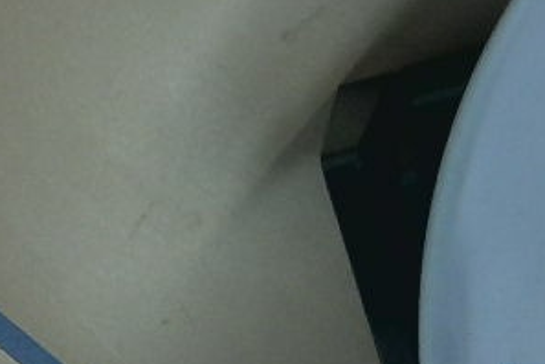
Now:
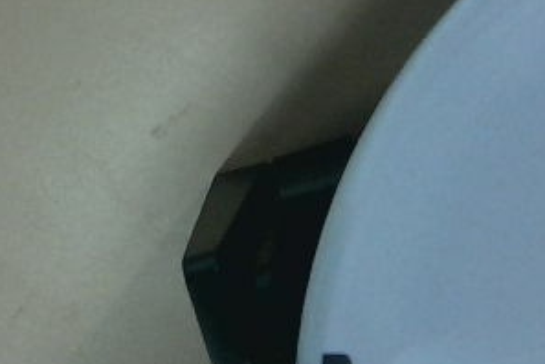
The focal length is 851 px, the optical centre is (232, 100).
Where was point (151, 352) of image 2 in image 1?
[275, 263]
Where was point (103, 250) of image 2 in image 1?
[228, 158]
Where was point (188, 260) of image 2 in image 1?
[327, 156]
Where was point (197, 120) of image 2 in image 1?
[329, 22]
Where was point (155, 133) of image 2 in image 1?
[284, 36]
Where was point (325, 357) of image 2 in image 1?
on the gripper
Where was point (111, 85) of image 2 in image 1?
out of view
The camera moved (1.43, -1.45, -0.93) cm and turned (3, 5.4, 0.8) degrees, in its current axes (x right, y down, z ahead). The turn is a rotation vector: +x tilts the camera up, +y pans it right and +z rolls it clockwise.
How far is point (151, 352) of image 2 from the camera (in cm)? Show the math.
Same point in image 1: (275, 263)
Lens distortion: small
With the camera's turn undone = (275, 263) rotated by (-3, -5.4, -0.8) degrees = (197, 310)
Disparity in x = 197 - 151 = 46 px
Pixels from centre = 197 - 232 = -35 px
Depth = (focal length * move right - pixels from centre * move ahead) / disparity = (851 * 1.43 - (-35) * (-0.93)) / 46 = (1216.93 - 32.55) / 46 = 1184.38 / 46 = 25.7 cm
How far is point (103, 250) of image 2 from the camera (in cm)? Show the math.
Same point in image 1: (228, 158)
Lens distortion: small
With the camera's turn undone = (228, 158) rotated by (-3, -5.4, -0.8) degrees = (148, 204)
Disparity in y = 204 - 250 = -46 px
Pixels from centre = 204 - 100 = 104 px
Depth = (focal length * move down - pixels from centre * move ahead) / disparity = (851 * (-1.45) - 104 * (-0.93)) / (-46) = (-1233.95 - (-96.72)) / (-46) = -1137.23 / (-46) = 24.7 cm
